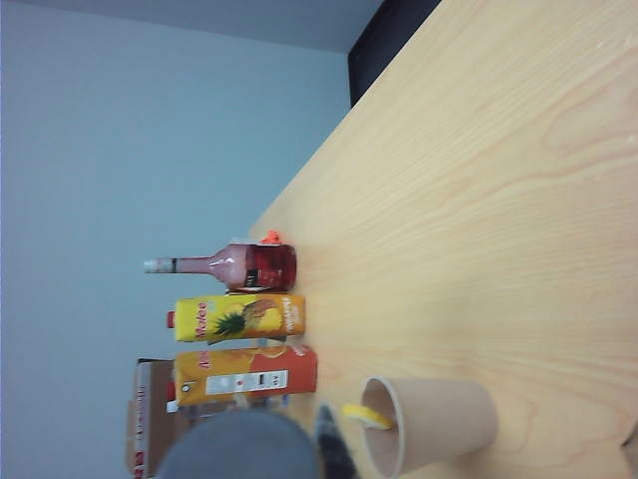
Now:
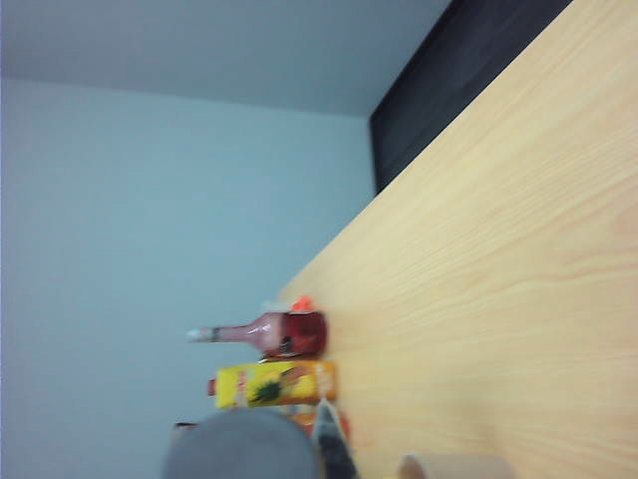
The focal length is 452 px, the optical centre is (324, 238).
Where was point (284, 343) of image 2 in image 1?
[250, 277]
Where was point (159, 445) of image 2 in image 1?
[126, 383]
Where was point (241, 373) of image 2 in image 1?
[202, 305]
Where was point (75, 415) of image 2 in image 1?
[36, 354]
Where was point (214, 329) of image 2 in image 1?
[174, 260]
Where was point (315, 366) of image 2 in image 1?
[283, 299]
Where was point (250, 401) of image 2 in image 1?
[212, 334]
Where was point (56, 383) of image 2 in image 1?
[14, 321]
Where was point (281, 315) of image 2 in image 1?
[248, 247]
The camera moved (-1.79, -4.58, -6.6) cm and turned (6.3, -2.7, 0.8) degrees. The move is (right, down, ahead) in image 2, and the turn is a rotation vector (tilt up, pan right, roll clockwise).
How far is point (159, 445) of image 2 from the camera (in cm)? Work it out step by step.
Same point in image 1: (126, 383)
Lens distortion: small
With the camera's turn undone = (126, 383) rotated by (-6.3, 2.7, -0.8) degrees = (146, 439)
Shift in x = 146 - 159 = -13 px
Pixels from centre = 146 - 324 = -178 px
Depth = (focal length * move right - pixels from centre * move ahead) / shift = (452 * (-1.79) - (-178) * (-6.6)) / (-13) = (-809.08 - 1174.8) / (-13) = -1983.88 / (-13) = 152.6 cm
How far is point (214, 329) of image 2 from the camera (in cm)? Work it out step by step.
Same point in image 1: (174, 260)
Lens distortion: small
With the camera's turn undone = (174, 260) rotated by (-6.3, 2.7, -0.8) degrees = (196, 312)
Shift in x = 196 - 214 = -18 px
Pixels from centre = 196 - 324 = -128 px
Depth = (focal length * move right - pixels from centre * move ahead) / shift = (452 * (-1.79) - (-128) * (-6.6)) / (-18) = (-809.08 - 844.8) / (-18) = -1653.88 / (-18) = 91.9 cm
